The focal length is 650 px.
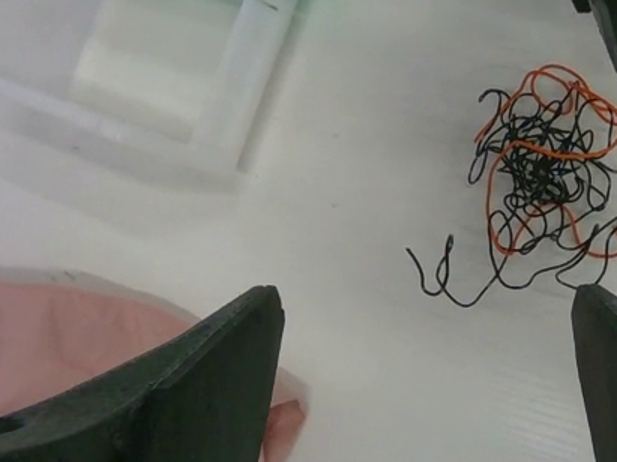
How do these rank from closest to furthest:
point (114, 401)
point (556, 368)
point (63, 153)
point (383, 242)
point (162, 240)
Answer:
point (114, 401) → point (556, 368) → point (383, 242) → point (162, 240) → point (63, 153)

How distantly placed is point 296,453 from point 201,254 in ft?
0.46

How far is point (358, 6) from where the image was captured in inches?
15.93

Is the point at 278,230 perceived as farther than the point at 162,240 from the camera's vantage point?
No

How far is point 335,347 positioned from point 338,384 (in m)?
0.02

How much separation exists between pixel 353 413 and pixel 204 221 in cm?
15.6

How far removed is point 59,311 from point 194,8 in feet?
0.71

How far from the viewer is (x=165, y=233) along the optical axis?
45.3 centimetres

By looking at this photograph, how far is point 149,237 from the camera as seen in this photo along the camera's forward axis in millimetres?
459

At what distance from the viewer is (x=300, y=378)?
40.1 cm

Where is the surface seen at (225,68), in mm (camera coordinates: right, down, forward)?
(-46, -94, 388)

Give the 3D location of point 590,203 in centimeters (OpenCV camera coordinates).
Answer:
(15.1, -1.5, 32.8)

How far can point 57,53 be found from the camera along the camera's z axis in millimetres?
482

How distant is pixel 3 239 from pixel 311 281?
0.25m

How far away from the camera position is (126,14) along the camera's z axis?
0.48 m

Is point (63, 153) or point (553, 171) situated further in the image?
point (63, 153)

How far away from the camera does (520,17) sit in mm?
357

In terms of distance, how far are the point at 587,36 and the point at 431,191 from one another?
0.408ft

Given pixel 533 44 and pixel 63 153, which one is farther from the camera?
pixel 63 153

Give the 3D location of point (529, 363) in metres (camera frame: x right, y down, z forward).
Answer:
(0.120, 0.073, 0.340)

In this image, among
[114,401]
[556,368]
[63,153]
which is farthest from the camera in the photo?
[63,153]

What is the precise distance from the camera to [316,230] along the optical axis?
0.40 m

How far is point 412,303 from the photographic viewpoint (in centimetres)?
37.3
